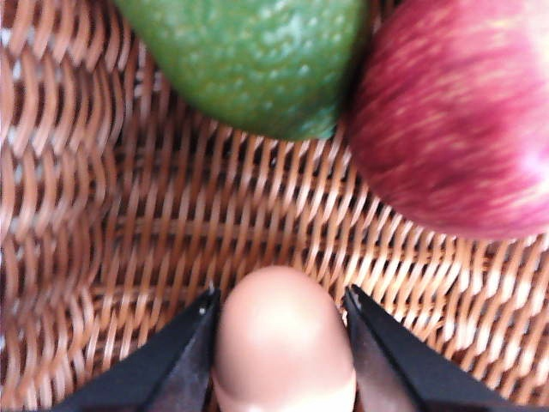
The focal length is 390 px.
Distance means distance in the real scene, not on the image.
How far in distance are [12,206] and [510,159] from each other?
0.11 m

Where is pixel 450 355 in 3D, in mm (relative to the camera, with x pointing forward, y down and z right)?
(157, 60, 66)

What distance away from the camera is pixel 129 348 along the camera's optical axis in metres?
0.14

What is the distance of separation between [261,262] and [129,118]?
64mm

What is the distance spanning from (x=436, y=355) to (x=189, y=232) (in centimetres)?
8.3

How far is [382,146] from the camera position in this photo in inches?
3.59

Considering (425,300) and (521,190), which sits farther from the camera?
(425,300)

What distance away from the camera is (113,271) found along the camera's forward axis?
0.422 feet

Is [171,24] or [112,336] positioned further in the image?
[112,336]

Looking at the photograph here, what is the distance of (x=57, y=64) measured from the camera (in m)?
0.10

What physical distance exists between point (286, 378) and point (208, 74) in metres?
0.08

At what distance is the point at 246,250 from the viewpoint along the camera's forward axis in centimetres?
13.8

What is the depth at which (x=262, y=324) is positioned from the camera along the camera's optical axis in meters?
0.10

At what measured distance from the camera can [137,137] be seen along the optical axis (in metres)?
0.12

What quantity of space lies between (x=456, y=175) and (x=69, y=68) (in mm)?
95

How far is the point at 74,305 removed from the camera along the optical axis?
120 millimetres

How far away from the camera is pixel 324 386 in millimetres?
104

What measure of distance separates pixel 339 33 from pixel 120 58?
0.07 meters

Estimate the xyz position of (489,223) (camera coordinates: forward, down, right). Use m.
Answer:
(0.083, 0.004, 0.043)

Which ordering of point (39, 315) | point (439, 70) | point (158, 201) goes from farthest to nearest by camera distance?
1. point (158, 201)
2. point (39, 315)
3. point (439, 70)

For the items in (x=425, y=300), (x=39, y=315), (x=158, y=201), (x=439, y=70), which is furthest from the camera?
(x=425, y=300)

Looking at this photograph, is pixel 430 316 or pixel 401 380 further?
pixel 430 316

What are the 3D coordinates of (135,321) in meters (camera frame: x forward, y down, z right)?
(0.134, 0.040, -0.051)
